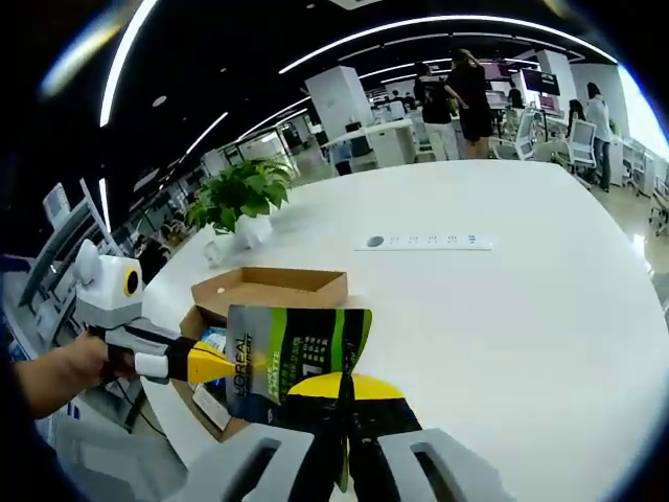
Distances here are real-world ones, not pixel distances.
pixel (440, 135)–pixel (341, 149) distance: 2.14 meters
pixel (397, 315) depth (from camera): 0.32 meters
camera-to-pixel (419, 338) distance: 0.28 meters
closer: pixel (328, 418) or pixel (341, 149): pixel (328, 418)
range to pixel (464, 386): 0.20 meters
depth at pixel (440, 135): 2.08 meters
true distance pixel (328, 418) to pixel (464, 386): 0.22 meters
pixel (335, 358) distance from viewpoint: 0.12 meters
